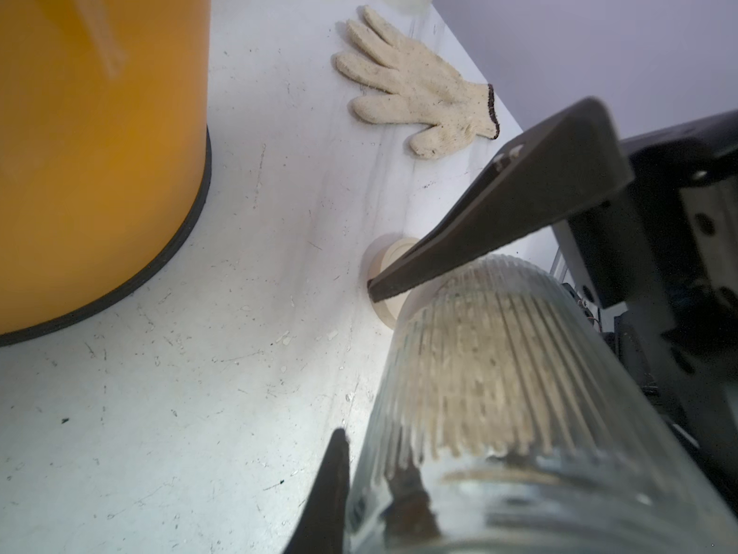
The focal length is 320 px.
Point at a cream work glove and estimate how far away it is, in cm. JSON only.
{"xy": [416, 97], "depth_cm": 34.9}
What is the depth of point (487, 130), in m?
0.40
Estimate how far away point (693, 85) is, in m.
0.38
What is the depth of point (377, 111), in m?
0.32
